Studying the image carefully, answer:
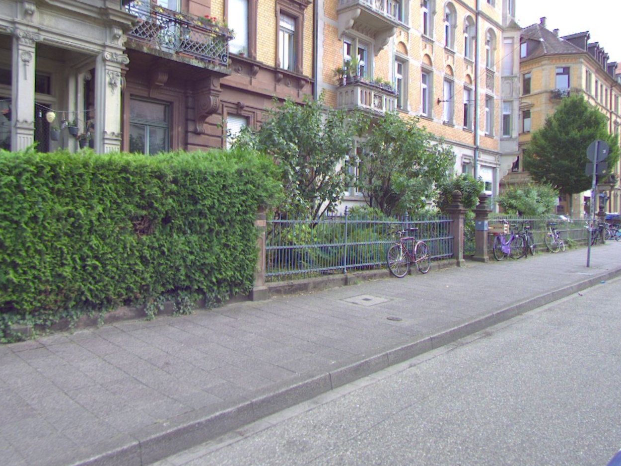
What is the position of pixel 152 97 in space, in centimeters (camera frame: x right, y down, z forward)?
(-428, -354, 1279)

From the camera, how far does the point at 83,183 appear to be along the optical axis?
17.1 ft

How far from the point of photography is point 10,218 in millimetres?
4677

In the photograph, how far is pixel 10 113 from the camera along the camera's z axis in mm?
8304

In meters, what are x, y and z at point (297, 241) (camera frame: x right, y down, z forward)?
(-0.29, 0.16, 10.19)

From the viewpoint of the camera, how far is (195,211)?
21.2 feet

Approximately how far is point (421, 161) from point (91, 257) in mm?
8971

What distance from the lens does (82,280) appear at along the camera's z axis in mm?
5299

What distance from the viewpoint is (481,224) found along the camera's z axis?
47.5ft

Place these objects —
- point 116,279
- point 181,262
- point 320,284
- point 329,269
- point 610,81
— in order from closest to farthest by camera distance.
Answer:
point 116,279
point 181,262
point 320,284
point 329,269
point 610,81

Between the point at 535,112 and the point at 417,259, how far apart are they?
43.6 m

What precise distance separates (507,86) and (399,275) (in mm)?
25762

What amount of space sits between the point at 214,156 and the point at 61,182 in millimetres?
2642

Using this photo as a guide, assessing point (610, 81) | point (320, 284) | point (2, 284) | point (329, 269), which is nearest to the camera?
point (2, 284)

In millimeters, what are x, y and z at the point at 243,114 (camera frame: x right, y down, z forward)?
(-2142, -3645, 15423)

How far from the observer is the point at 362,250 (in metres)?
10.1

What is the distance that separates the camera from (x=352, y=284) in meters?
9.33

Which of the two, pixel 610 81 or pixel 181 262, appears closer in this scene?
pixel 181 262

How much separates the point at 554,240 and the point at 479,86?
41.9 feet

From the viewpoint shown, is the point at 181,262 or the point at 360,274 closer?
the point at 181,262

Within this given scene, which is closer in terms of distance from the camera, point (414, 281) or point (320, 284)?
point (320, 284)

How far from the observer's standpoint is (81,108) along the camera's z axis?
1068 cm

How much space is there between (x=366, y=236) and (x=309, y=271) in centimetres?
190
